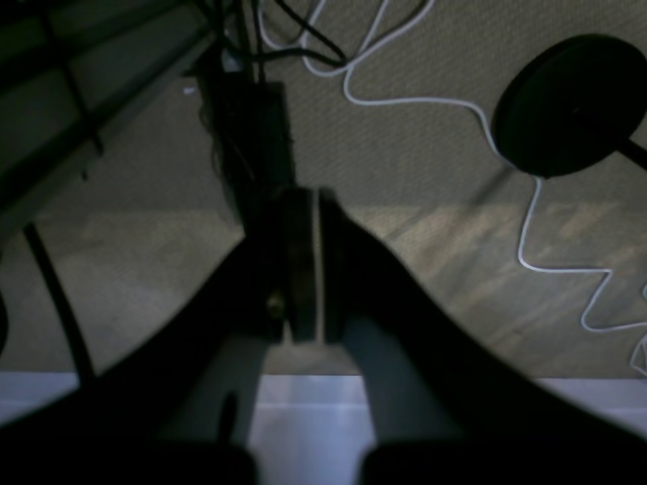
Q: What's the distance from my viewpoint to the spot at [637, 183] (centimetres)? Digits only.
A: 72.6
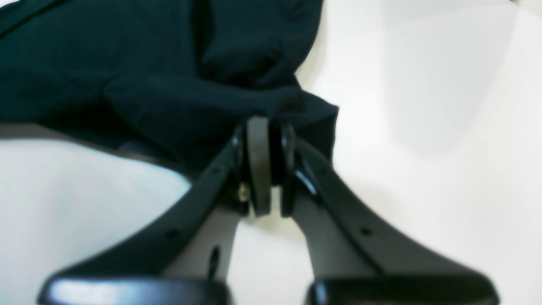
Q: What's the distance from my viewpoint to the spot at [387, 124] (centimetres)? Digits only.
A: 21.8
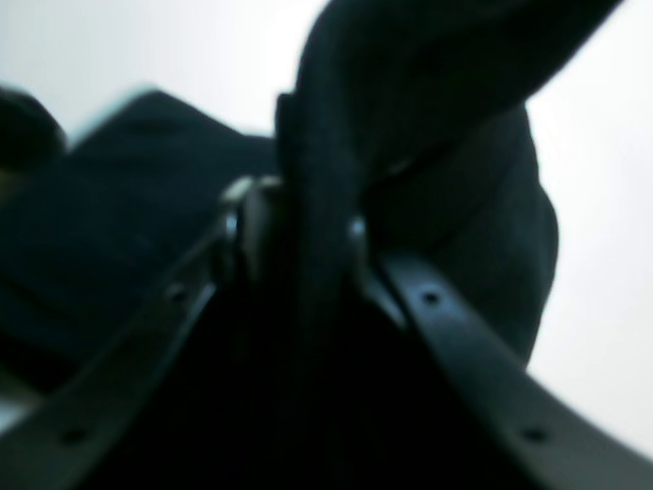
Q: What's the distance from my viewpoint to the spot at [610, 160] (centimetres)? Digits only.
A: 28.7
